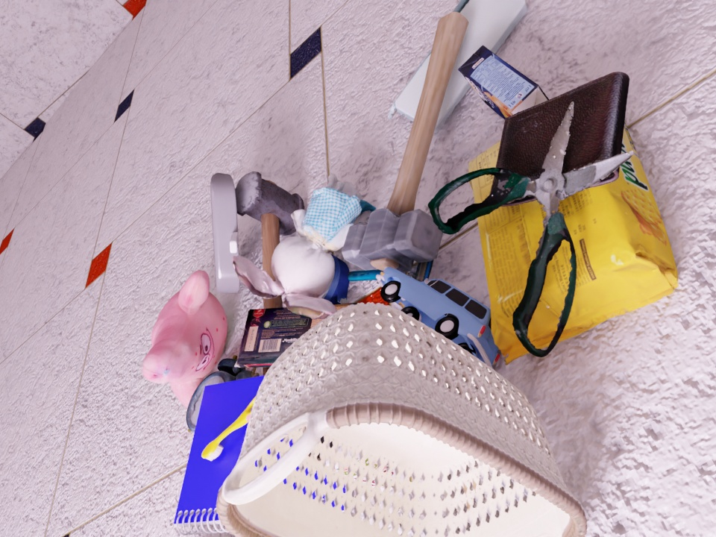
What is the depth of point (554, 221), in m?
0.543
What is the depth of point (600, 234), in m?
0.577
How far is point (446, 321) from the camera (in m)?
0.633
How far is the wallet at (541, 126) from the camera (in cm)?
58.2
